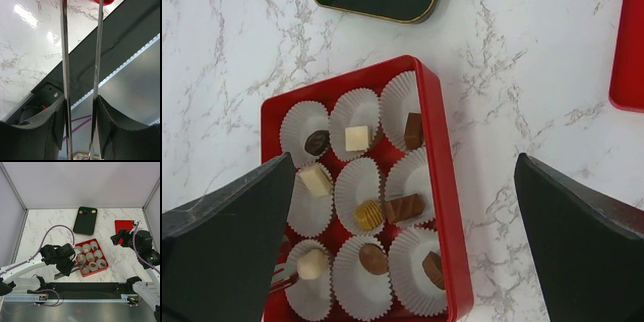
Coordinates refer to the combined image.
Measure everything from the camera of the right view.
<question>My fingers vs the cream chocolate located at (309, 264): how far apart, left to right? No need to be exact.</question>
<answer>left by 10 centimeters</answer>
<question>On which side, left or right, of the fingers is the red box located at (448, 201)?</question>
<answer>right</answer>
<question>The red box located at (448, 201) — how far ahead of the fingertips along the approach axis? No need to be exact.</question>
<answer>approximately 9 centimeters</answer>
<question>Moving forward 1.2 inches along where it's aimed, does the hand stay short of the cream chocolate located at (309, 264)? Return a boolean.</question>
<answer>true</answer>
